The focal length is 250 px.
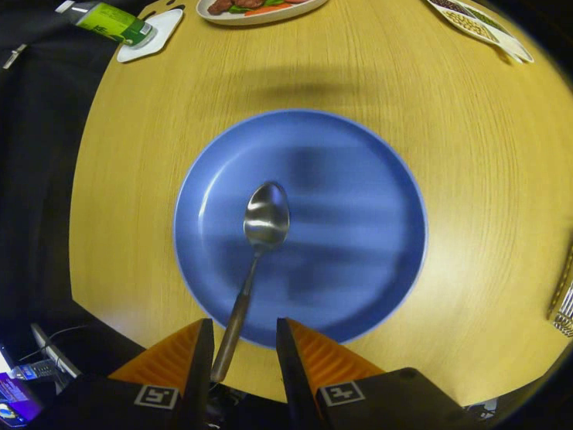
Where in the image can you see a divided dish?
[474, 24]

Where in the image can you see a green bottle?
(107, 20)

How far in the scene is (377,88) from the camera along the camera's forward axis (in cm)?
19.6

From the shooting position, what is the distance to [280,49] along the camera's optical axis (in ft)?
0.740

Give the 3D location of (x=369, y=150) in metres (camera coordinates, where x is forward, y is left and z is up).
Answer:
(0.184, -0.065, 0.057)

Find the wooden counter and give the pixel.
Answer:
(486, 161)

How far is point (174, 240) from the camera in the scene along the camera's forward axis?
0.215m

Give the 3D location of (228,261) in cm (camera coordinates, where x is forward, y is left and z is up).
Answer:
(22.5, 5.3, -4.9)

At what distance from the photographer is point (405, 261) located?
17.0 centimetres

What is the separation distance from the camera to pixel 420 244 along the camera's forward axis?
16.0cm

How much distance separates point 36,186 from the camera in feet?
1.604

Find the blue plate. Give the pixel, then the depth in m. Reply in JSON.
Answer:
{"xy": [362, 192], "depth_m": 0.191}

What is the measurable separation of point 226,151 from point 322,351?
0.194m

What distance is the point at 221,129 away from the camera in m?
0.241

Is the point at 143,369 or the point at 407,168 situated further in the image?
the point at 407,168

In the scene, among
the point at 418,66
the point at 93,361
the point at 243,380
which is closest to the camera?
the point at 418,66

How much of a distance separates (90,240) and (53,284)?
24.64 inches

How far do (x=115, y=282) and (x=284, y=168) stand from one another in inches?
11.82

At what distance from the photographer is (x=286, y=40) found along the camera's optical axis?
0.224m

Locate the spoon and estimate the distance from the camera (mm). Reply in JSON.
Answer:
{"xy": [260, 246], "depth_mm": 214}

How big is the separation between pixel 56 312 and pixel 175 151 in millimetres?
957

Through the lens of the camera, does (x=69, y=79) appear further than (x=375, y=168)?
Yes
